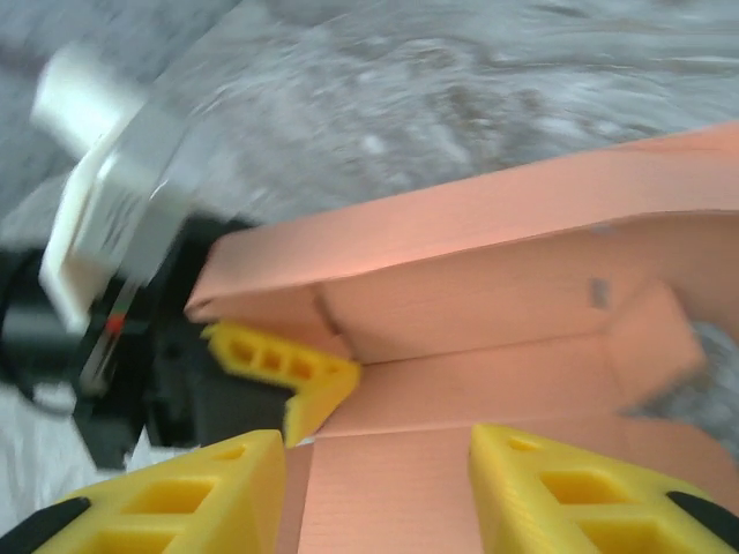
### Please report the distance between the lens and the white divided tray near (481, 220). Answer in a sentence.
I'd need a view that shows the white divided tray, and this one doesn't.

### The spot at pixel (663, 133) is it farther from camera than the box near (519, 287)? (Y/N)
Y

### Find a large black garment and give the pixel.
I don't see the large black garment anywhere in the frame.

